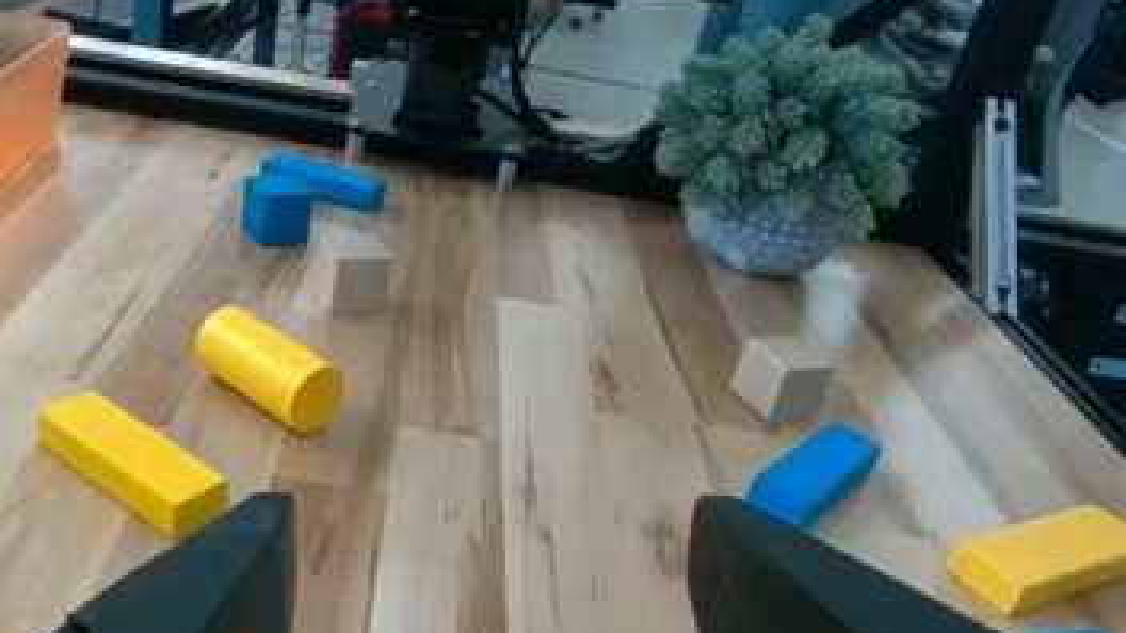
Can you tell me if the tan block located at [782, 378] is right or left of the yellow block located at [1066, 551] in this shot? Left.
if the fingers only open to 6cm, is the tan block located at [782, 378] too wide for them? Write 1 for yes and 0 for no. 0
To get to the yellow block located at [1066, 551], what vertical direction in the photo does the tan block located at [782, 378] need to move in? Down.
